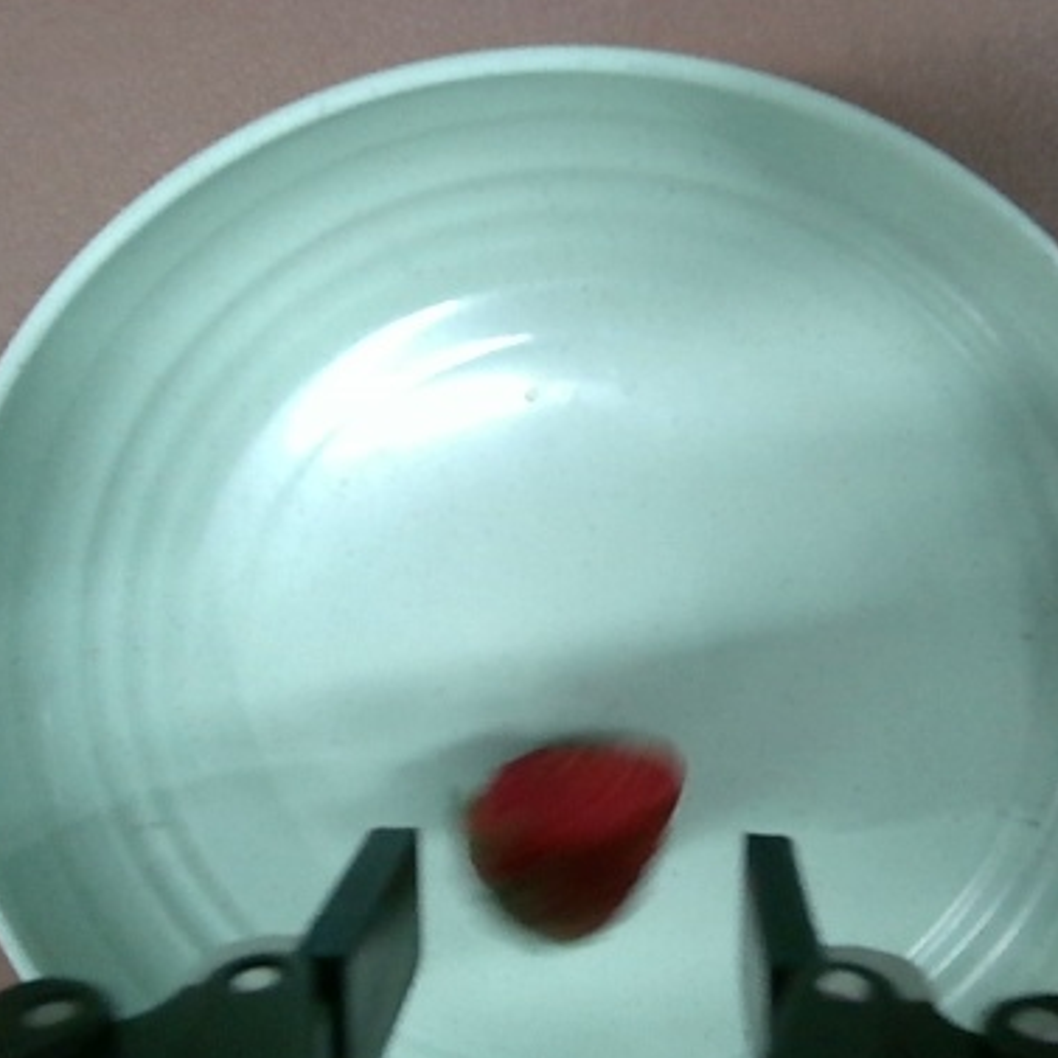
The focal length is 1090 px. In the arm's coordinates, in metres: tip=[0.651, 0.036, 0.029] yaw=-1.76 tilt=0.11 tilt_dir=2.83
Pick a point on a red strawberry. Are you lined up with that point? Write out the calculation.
Red strawberry: at (573, 832)
Going straight down, the gripper lands at: (583, 885)
Offset right in the picture ≈ -0.002 m
Offset up in the picture ≈ 0.009 m
Picture right, in the arm's axes = (cos(yaw), sin(yaw)) = (cos(-1.76), sin(-1.76)) = (-0.188, -0.982)
Picture up, in the arm's axes = (-sin(yaw), cos(yaw)) = (0.982, -0.188)
Move = offset right × picture right + offset up × picture up = -0.002 × (-0.188, -0.982) + 0.009 × (0.982, -0.188) = (0.009, 0.000) m
Target = tip + move = (0.651, 0.036) + (0.009, 0.000) = (0.660, 0.036) m
Distance to move = √(0.009² + 0.000²) = 0.009 m
Lined up (within 0.02 m)? 0.009 < 0.02, so yes
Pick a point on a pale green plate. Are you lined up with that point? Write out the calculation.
Pale green plate: at (133, 397)
Going straight down, the gripper lands at: (583, 885)
Offset right in the picture ≈ -0.066 m
Offset up in the picture ≈ 0.080 m
Picture right, in the arm's axes = (cos(yaw), sin(yaw)) = (cos(-1.76), sin(-1.76)) = (-0.188, -0.982)
Picture up, in the arm's axes = (-sin(yaw), cos(yaw)) = (0.982, -0.188)
Move = offset right × picture right + offset up × picture up = -0.066 × (-0.188, -0.982) + 0.080 × (0.982, -0.188) = (0.091, 0.050) m
Target = tip + move = (0.651, 0.036) + (0.091, 0.050) = (0.742, 0.086) m
Distance to move = √(0.091² + 0.050²) = 0.104 m
Lined up (within 0.02 m)? 0.104 ≥ 0.02, so no
